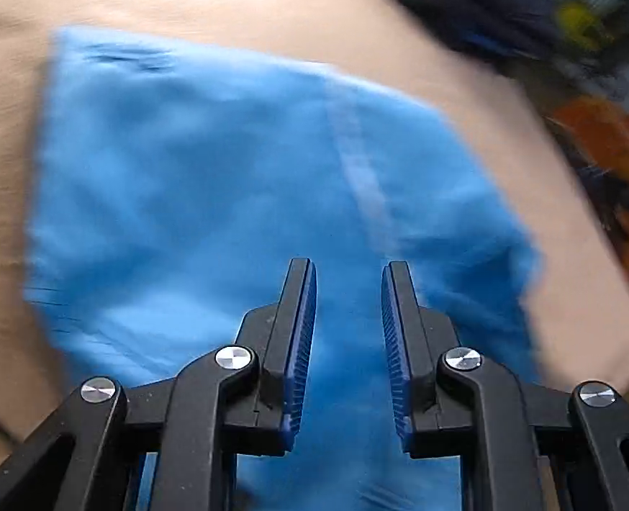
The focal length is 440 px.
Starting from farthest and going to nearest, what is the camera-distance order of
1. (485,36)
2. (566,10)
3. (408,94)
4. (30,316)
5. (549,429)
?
(566,10)
(485,36)
(408,94)
(30,316)
(549,429)

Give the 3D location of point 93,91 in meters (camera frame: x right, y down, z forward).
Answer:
(-0.117, -0.079, 0.201)

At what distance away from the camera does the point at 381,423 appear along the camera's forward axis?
0.694ft

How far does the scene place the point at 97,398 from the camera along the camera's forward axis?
0.234ft

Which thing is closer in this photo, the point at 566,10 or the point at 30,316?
the point at 30,316

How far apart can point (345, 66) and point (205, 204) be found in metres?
0.24

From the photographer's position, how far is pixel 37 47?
0.21 m

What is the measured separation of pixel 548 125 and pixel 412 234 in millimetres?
1849

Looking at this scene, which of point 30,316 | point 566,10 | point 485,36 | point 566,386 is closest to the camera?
point 30,316

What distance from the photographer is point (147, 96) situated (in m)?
0.22

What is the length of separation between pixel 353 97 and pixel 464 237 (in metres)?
0.12

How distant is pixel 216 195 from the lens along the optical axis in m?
0.22

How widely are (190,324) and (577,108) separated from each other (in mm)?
1987

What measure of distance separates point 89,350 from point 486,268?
241 millimetres

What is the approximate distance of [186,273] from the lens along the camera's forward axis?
19.7cm

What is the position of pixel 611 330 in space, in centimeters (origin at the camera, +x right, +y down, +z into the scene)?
(35.2, 11.1, 45.1)

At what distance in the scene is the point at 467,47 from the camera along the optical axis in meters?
0.57

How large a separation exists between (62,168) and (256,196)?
0.336 feet

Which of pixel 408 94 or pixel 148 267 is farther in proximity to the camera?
pixel 408 94

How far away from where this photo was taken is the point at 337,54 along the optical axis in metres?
0.39

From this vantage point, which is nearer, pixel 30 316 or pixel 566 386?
pixel 30 316

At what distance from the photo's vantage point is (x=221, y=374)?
0.08 metres

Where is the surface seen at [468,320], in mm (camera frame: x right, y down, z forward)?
(96, 44, 269)
